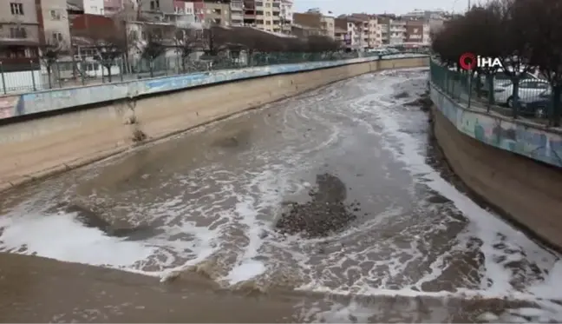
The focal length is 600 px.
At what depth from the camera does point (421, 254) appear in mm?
12336

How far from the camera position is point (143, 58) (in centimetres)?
3491

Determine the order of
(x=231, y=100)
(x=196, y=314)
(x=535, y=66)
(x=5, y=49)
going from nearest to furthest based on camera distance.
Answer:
(x=196, y=314) < (x=535, y=66) < (x=231, y=100) < (x=5, y=49)

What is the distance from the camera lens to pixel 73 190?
61.9 feet

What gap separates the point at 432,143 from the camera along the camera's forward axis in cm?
2491

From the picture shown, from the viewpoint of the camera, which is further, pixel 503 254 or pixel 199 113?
pixel 199 113

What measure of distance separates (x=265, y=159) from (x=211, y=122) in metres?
12.6

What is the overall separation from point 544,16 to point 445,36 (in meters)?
26.6

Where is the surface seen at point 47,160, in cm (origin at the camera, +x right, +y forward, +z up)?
(-844, 2167, 6)

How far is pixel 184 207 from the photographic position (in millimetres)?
16547

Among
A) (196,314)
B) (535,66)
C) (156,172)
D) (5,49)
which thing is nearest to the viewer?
(196,314)

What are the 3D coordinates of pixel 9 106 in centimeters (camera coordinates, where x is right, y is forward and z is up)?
(-932, 2056, 190)

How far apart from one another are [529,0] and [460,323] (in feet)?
43.3

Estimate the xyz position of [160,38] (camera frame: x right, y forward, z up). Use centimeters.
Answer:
(-1338, 6638, 1362)

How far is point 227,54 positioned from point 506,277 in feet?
149

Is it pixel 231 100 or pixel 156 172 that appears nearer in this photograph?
pixel 156 172

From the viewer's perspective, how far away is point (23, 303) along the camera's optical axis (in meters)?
10.4

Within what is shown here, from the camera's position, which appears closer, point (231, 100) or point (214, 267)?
point (214, 267)

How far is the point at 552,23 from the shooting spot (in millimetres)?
15906

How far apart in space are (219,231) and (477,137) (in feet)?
24.3

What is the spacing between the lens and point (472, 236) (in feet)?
43.6

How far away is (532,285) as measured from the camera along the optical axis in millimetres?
10703

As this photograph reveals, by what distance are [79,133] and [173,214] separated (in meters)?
10.0
